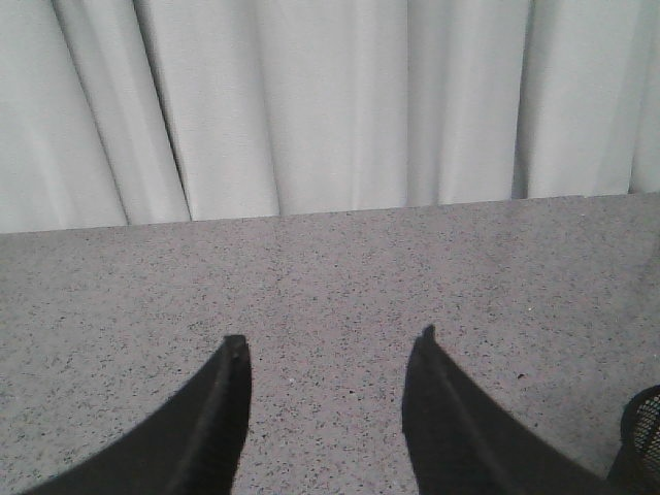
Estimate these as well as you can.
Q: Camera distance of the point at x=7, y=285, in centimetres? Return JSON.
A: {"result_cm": 50.9}
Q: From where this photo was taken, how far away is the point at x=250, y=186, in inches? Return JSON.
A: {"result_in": 23.3}
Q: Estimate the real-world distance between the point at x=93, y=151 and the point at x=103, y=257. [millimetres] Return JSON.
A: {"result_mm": 115}
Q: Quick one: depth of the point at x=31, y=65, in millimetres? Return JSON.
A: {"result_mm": 498}
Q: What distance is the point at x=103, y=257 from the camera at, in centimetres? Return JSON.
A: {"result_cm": 54.7}
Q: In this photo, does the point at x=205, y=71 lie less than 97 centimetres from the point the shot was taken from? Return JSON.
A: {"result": true}
